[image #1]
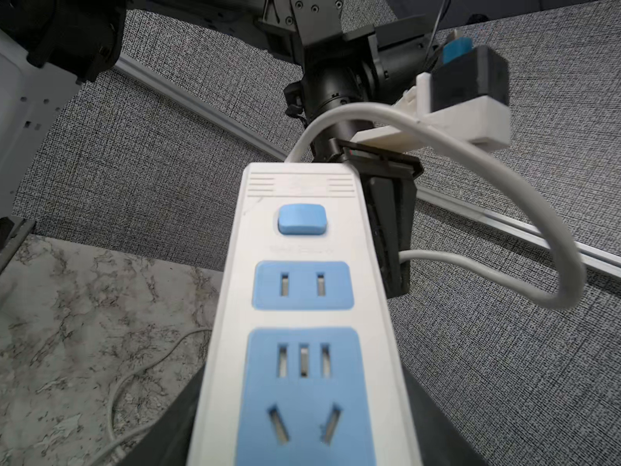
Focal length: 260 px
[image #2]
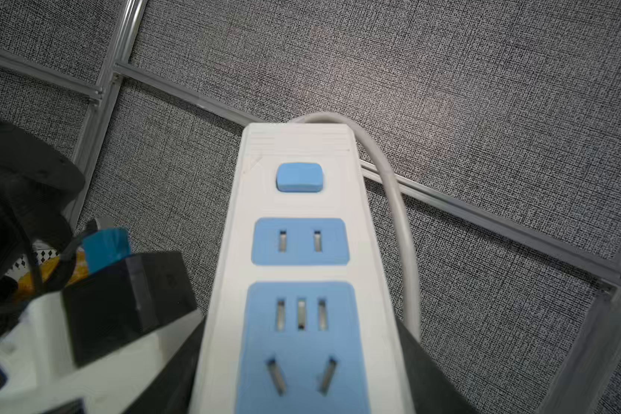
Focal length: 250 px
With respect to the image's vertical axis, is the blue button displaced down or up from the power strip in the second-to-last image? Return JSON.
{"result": "up"}
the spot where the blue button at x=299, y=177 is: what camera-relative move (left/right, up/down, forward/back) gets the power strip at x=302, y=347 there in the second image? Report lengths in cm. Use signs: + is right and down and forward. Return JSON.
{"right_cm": 0, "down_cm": -5, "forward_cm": 3}
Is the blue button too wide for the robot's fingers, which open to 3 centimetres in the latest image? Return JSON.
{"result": false}
